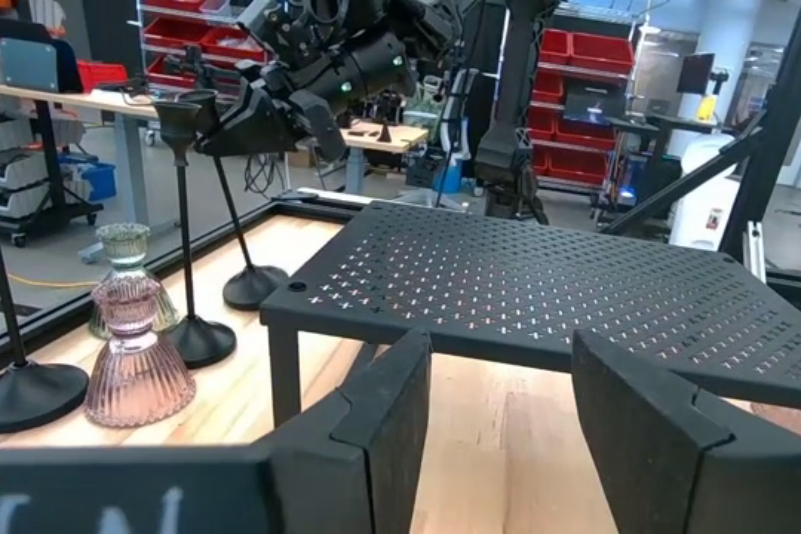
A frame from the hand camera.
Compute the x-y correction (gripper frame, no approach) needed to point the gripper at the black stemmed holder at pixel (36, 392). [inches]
left: 12 inches; down: 5 inches
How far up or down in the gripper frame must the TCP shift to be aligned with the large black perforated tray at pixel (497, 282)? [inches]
down: 2 inches
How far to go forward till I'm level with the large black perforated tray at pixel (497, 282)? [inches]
7 inches
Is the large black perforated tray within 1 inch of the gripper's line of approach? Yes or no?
no
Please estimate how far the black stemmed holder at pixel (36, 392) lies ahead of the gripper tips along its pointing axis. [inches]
7 inches
